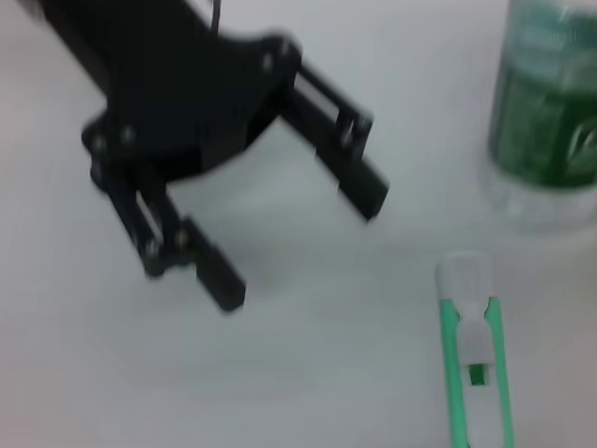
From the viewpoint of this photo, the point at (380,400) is 30.0 cm away.
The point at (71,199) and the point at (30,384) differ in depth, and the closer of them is the point at (30,384).
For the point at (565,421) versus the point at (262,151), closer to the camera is the point at (565,421).
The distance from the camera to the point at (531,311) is 32.2 cm.
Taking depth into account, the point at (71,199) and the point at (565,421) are 26.0 cm apart.
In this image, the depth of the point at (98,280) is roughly 35.4 cm.
